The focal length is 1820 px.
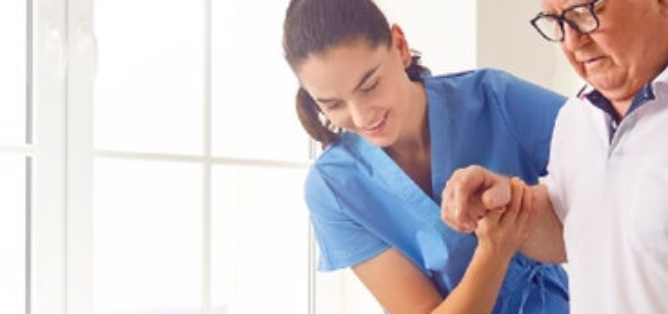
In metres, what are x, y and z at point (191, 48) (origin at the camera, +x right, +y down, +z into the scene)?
(-0.34, -0.26, 4.36)

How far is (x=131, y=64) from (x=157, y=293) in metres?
0.54

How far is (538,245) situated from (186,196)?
2345 mm

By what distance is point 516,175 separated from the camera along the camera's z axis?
7.90 feet

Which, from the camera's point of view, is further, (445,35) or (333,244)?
(445,35)

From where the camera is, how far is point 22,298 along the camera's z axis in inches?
160

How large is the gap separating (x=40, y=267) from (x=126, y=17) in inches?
25.2

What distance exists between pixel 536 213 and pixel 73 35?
2.30m

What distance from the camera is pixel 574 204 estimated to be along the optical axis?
1.92 meters

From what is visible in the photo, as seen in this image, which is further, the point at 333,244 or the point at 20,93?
the point at 20,93

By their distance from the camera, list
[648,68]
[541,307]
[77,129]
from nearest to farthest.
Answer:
1. [648,68]
2. [541,307]
3. [77,129]

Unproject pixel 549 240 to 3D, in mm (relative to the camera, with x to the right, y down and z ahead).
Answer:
(240, 93, 2032)

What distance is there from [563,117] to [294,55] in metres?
0.49

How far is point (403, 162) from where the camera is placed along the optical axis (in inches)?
96.3

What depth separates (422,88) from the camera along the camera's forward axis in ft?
8.02

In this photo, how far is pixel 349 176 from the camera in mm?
2462

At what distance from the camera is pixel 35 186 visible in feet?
13.3

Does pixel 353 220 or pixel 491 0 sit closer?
pixel 353 220

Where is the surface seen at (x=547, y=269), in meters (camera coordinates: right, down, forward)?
(0.28, 0.15, 2.37)

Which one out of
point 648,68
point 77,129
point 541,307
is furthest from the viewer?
point 77,129

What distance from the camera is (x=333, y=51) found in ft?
7.69

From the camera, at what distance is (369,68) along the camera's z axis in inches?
92.8

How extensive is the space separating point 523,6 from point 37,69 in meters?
1.13
